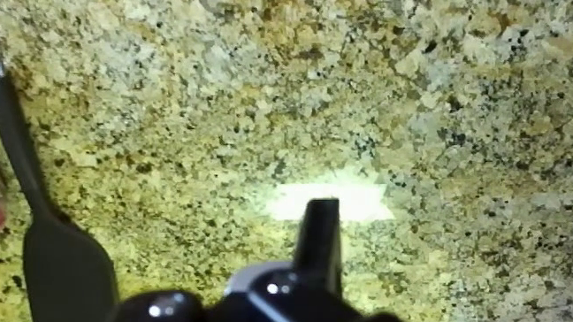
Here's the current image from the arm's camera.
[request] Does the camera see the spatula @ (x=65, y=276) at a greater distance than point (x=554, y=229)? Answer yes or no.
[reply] yes
